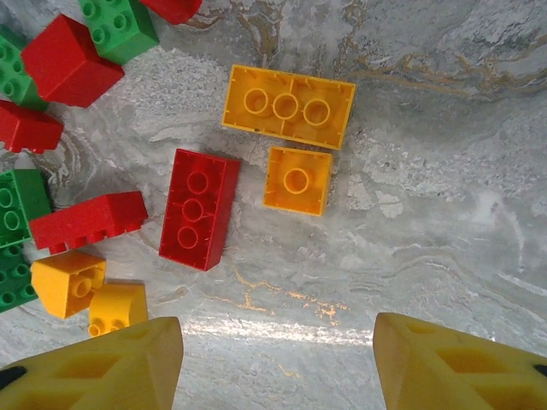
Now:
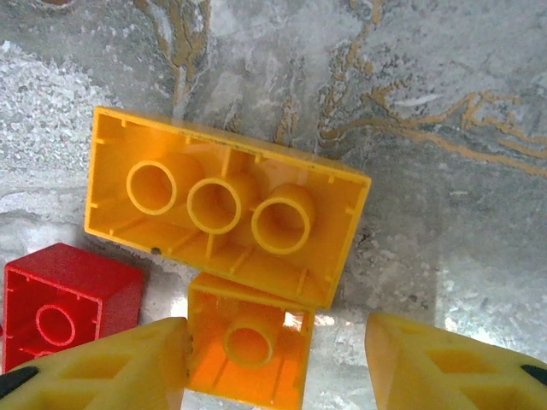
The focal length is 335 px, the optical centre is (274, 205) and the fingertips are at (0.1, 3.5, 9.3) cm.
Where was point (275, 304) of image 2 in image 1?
[312, 152]
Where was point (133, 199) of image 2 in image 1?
[246, 107]
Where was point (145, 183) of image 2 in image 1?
[251, 100]
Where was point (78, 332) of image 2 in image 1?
[210, 183]
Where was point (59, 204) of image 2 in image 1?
[192, 131]
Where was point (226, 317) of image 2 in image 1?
[286, 166]
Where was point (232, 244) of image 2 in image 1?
[291, 129]
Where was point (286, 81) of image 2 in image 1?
[317, 56]
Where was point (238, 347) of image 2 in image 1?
[291, 182]
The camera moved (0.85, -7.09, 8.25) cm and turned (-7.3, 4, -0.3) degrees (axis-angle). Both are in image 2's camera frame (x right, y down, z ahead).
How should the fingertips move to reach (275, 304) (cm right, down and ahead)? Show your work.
In image 1: (312, 152)
Lens distortion: small
With the camera's turn undone = (312, 152) rotated by (7.3, -4, 0.3) degrees = (290, 108)
Shift in y = 108 - 304 = -196 px
Pixels from centre = 108 - 205 = -97 px
Depth = (focal length × move down - pixels from centre × move ahead) / shift = (335 × (-7.09) - (-97) × 8.25) / (-196) = (-2375.15 - (-800.25)) / (-196) = -1574.9 / (-196) = 8.0 cm
Right of the camera = (x - centre x) × depth / focal length = (275 - 274) × 8.0 / 335 = 0.0 cm
Down from the camera = (y - centre y) × depth / focal length = (304 - 205) × 8.0 / 335 = 2.4 cm
From the fingertips = (right, down, depth) - fingertips = (0.0, 2.4, 8.0) - (0.1, 3.5, 9.3) = (-0.1, -1.1, -1.3) cm
Would the fingertips close on that exact spot? maybe
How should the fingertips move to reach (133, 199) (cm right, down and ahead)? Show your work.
In image 1: (246, 107)
Lens distortion: small
With the camera's turn undone = (246, 107) rotated by (7.3, -4, 0.3) degrees = (221, 57)
Shift in y = 57 - 199 = -142 px
Pixels from centre = 57 - 205 = -148 px
Depth = (focal length × move down - pixels from centre × move ahead) / shift = (335 × (-7.09) - (-148) × 8.25) / (-142) = (-2375.15 - (-1221)) / (-142) = -1154.15 / (-142) = 8.1 cm
Right of the camera = (x - centre x) × depth / focal length = (133 - 274) × 8.1 / 335 = -3.4 cm
Down from the camera = (y - centre y) × depth / focal length = (199 - 205) × 8.1 / 335 = -0.1 cm
From the fingertips = (right, down, depth) - fingertips = (-3.4, -0.1, 8.1) - (0.1, 3.5, 9.3) = (-3.5, -3.6, -1.2) cm
Would the fingertips close on that exact spot? no
